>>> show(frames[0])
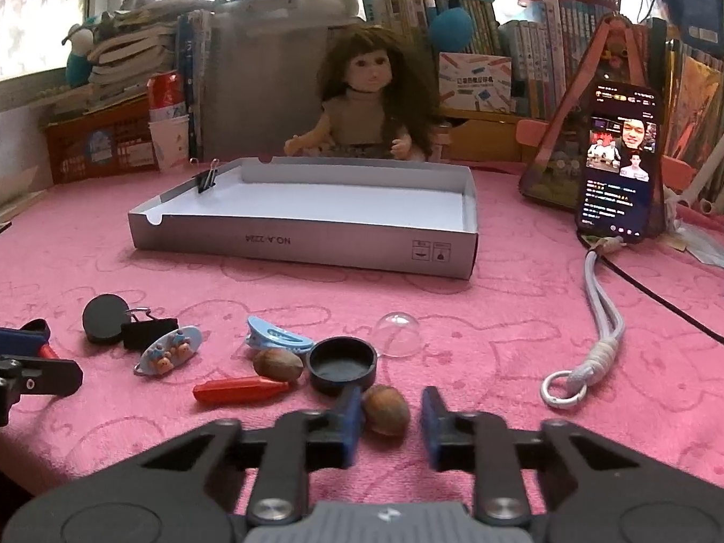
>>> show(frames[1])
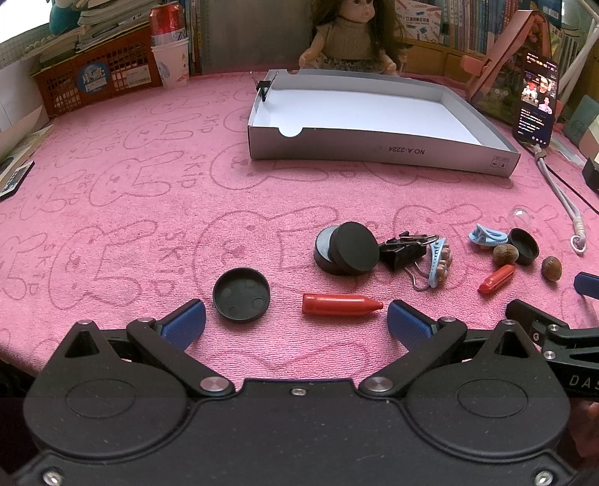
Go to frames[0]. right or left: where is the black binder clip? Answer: left
